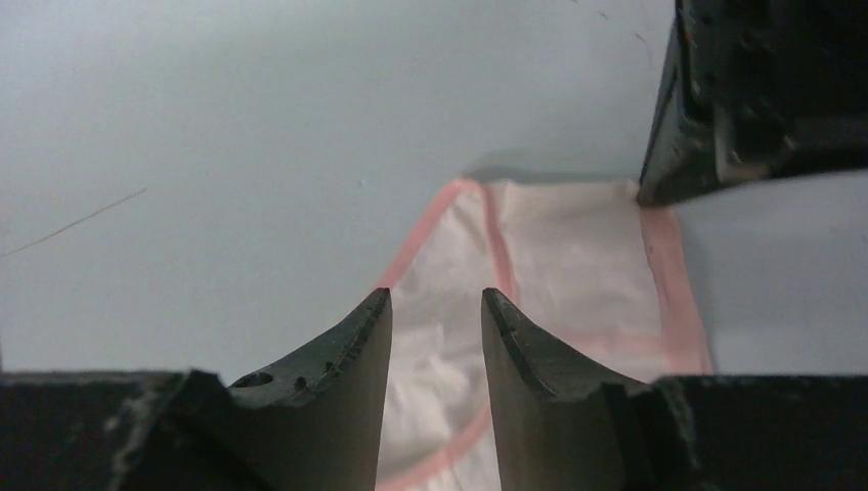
**Question:** Which way should I jog the tool to line it up with the cloth at (579, 255), left or right?
**Answer:** right

**Question:** Determine the axial distance between the fingertips and the cloth at (579, 255). Use centimetres. Just the number.
**Answer:** 4.5

